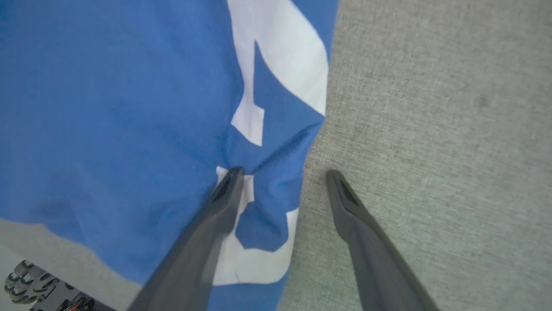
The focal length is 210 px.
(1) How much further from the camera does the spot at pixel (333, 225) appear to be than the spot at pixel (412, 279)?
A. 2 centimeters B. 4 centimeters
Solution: B.
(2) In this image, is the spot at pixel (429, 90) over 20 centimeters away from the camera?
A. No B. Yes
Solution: A.
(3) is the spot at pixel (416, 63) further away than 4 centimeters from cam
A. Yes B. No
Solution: A.
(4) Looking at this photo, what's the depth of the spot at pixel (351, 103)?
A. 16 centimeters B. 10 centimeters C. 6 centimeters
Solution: B.
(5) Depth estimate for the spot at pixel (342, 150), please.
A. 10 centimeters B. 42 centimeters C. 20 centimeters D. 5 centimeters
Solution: A.
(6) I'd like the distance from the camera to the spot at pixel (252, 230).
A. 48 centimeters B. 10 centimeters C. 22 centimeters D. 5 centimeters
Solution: B.
